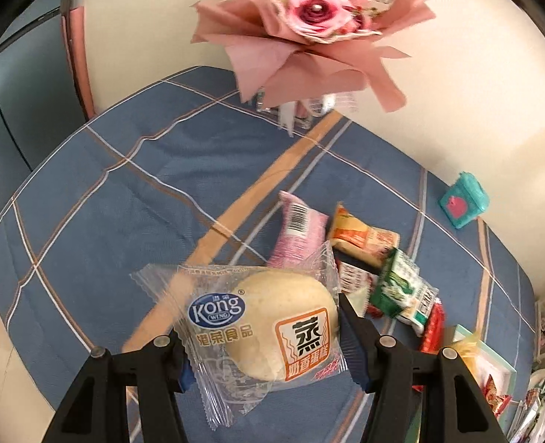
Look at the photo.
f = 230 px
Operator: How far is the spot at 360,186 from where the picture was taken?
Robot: approximately 32.7cm
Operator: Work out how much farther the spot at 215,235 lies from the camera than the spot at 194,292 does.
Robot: approximately 16.2cm
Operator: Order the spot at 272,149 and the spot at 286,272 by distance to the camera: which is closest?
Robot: the spot at 286,272
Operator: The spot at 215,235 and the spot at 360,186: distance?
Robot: approximately 22.5cm
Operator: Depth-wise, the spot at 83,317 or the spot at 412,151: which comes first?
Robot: the spot at 83,317
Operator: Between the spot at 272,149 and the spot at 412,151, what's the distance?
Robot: approximately 32.2cm
